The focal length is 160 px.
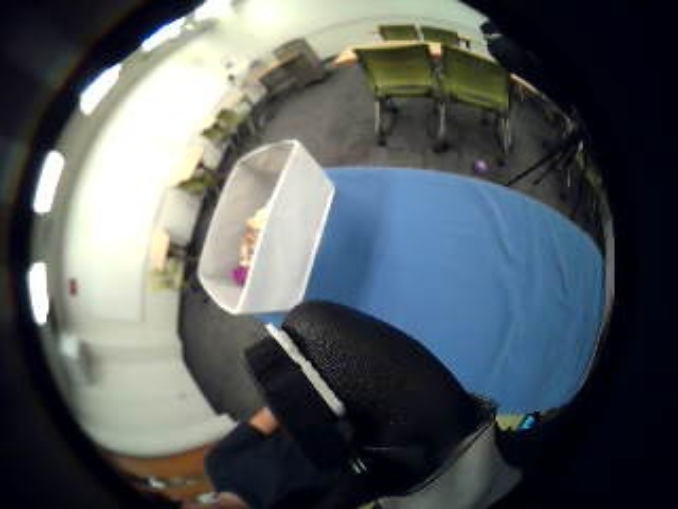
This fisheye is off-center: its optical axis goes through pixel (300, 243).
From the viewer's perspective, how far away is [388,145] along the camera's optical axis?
41.77 inches

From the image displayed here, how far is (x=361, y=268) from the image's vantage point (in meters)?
0.310

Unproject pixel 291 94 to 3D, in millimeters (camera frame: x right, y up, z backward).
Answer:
(-171, 2532, -2146)

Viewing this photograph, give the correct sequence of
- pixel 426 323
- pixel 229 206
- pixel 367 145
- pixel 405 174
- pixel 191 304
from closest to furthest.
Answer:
1. pixel 426 323
2. pixel 405 174
3. pixel 229 206
4. pixel 367 145
5. pixel 191 304

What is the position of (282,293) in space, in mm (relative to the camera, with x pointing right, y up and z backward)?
(-36, -97, -309)

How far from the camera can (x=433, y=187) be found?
0.266 meters

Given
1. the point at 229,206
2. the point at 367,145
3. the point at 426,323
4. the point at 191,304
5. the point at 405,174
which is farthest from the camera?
the point at 191,304

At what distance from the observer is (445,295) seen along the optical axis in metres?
0.214

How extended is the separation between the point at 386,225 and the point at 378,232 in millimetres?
21

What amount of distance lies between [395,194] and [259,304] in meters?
0.343

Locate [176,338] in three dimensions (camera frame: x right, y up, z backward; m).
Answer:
(-2.102, -1.604, -2.078)

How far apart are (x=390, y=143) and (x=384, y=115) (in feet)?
1.338

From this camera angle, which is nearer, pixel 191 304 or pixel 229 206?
pixel 229 206

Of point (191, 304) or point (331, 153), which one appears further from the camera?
point (191, 304)

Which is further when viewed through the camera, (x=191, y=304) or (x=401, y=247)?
(x=191, y=304)

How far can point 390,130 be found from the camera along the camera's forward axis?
108.2 centimetres

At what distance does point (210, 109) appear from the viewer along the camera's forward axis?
1.984 m

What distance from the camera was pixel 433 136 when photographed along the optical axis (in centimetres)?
87.3

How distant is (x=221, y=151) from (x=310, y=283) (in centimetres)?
293.5

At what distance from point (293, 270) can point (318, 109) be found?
7.073 ft

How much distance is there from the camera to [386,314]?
0.262 metres

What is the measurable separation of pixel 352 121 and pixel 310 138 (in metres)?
0.463

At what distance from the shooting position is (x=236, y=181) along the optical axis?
40.7 cm
